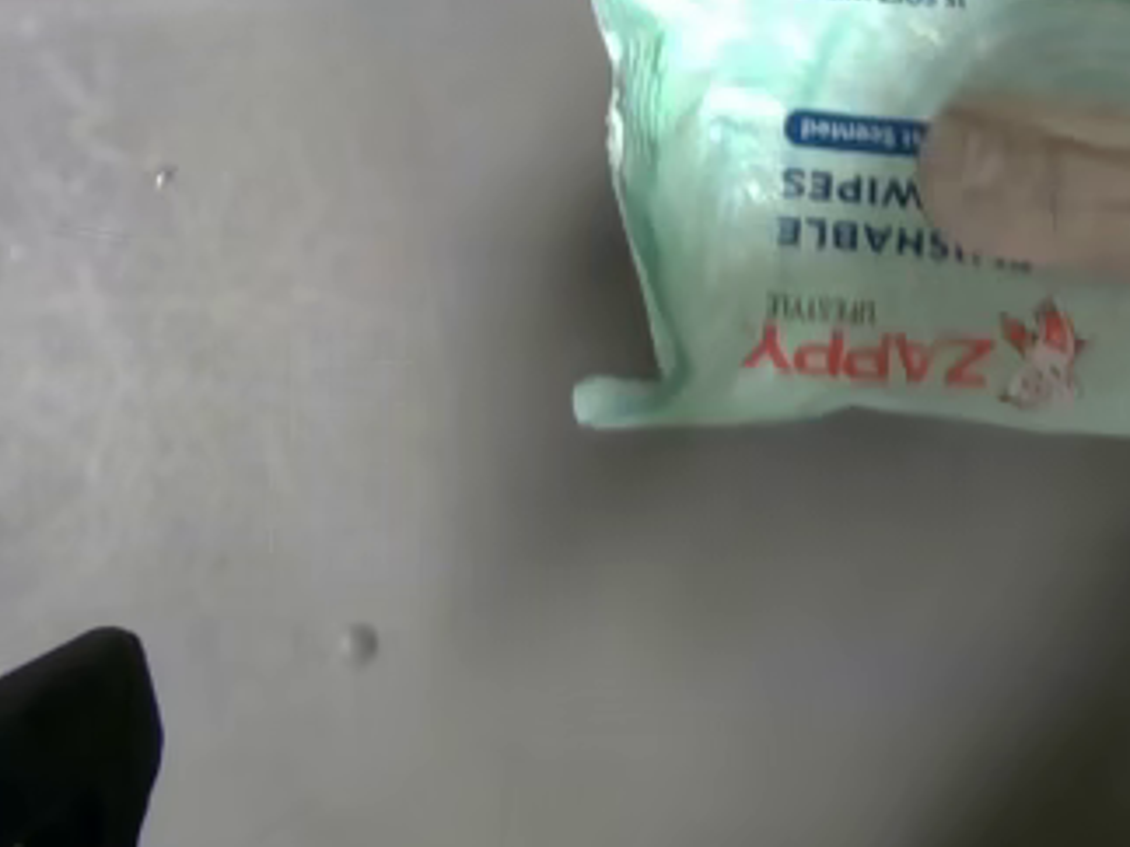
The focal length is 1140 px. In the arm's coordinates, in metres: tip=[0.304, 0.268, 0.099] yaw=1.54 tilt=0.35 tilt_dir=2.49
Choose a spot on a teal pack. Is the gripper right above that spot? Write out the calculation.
Teal pack: at (809, 15)
Going straight down, the gripper lands at: (577, 435)
Error right in the image ~ 0.027 m
Error up in the image ~ 0.060 m
Image right, in the arm's axes = (cos(yaw), sin(yaw)) = (cos(1.54), sin(1.54)) = (0.031, 1.000)
Image up, in the arm's axes = (-sin(yaw), cos(yaw)) = (-1.000, 0.031)
Move = error right * image right + error up * image up = 0.027 * (0.031, 1.000) + 0.060 * (-1.000, 0.031) = (-0.059, 0.029) m
Goal = tip + move = (0.304, 0.268) + (-0.059, 0.029) = (0.245, 0.297) m
Length of the move = sqrt((-0.059)**2 + 0.029**2) = 0.066 m
Lined up (within 0.02 m)? 0.066 >= 0.02, so no
